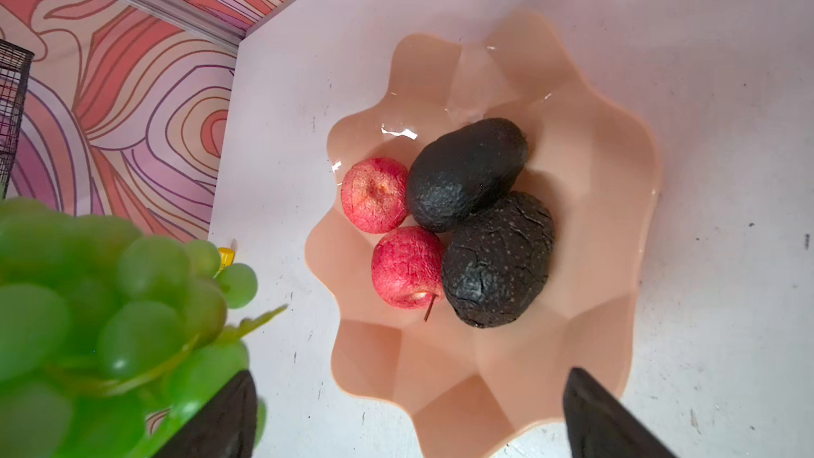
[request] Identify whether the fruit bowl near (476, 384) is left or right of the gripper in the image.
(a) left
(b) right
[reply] b
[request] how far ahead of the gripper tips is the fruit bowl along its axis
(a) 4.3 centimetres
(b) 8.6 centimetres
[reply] b
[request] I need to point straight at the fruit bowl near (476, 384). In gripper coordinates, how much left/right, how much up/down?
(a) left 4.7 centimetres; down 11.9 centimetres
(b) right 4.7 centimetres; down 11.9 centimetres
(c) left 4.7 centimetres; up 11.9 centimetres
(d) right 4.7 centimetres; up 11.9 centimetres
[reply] b
